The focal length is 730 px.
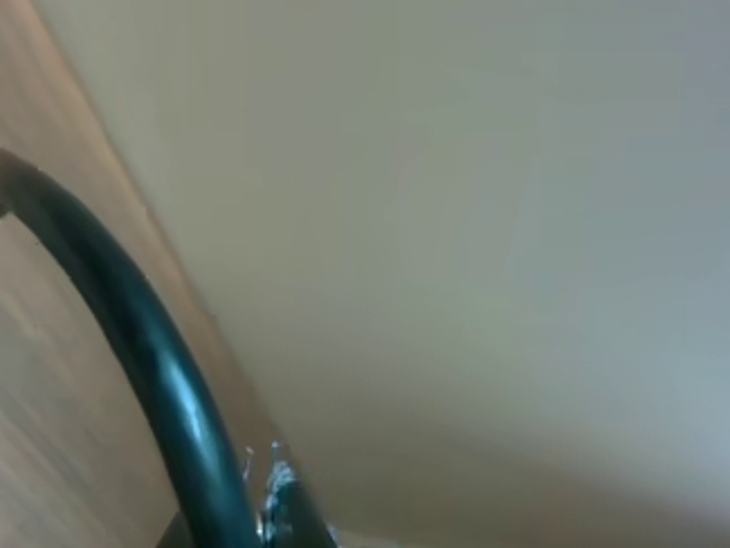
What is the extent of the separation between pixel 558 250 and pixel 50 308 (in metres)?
0.396

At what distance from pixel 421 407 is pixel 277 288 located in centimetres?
21.3

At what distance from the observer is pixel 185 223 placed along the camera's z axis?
0.662 m

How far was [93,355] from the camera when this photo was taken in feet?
1.913

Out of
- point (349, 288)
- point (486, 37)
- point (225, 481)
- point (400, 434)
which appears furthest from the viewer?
point (400, 434)

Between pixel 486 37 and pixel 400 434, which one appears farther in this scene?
pixel 400 434

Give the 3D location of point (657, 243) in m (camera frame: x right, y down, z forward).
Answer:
(0.210, -0.023, 0.567)

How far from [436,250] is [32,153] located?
33.0 cm

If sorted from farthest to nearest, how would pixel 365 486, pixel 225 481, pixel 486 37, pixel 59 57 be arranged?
pixel 365 486 > pixel 59 57 > pixel 486 37 > pixel 225 481

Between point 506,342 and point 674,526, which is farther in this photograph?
point 674,526

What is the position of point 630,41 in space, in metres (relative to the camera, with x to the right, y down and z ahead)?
(0.155, -0.138, 0.454)

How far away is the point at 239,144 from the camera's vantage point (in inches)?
22.75

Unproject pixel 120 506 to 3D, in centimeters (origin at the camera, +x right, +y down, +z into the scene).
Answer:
(-21.5, 20.5, 62.1)

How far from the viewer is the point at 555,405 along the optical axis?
740mm

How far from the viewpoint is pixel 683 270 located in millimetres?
581

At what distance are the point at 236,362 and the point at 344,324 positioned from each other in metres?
0.160

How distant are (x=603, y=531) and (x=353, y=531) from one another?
13.40 inches

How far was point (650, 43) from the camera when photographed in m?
0.453

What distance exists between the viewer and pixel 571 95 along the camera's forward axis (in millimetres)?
490

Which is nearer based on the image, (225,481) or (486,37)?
(225,481)

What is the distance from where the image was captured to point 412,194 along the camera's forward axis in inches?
22.80

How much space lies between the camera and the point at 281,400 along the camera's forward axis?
852mm
